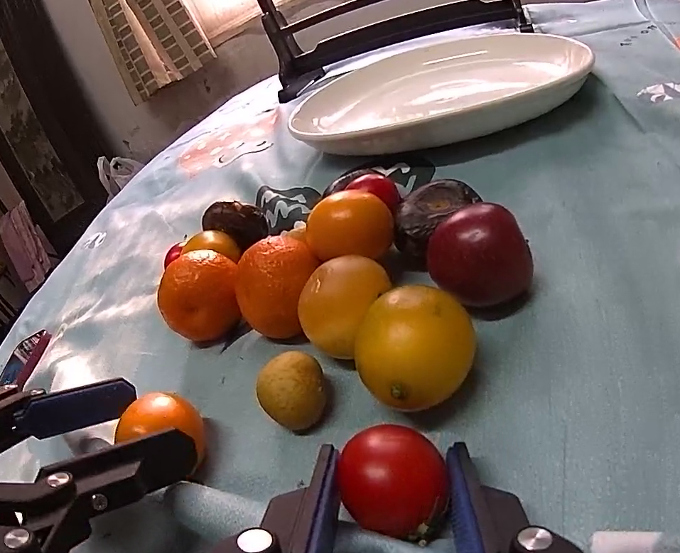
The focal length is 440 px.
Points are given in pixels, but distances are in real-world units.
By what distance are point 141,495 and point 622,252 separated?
0.626 ft

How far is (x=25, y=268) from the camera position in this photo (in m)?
1.716

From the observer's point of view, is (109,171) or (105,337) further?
(109,171)

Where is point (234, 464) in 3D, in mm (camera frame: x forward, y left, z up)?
(152, 42, -69)

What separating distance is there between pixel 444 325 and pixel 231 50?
1424 mm

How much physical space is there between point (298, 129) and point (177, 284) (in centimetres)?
18.7

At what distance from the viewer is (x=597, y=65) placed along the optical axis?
292 mm

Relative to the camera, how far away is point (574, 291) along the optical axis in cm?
14.4

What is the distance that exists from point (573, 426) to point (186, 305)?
0.173 metres

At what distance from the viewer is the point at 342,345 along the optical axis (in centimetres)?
15.4

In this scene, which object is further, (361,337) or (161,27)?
(161,27)

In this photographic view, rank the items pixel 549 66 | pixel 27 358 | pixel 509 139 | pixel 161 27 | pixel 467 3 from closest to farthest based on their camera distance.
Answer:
pixel 509 139 < pixel 549 66 < pixel 27 358 < pixel 467 3 < pixel 161 27

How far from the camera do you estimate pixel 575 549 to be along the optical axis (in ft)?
0.200

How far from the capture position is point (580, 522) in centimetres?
8.4

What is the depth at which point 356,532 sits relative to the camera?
98 millimetres

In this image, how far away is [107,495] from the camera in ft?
0.326

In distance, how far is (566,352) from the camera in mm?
126

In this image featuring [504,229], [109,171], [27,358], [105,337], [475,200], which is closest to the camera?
[504,229]

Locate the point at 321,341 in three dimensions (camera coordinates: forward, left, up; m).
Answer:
(0.158, 0.007, -0.023)

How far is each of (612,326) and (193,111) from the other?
1.578m

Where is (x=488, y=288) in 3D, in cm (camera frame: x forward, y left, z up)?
(14.6, -5.1, -0.3)

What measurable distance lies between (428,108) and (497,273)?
24.5 cm
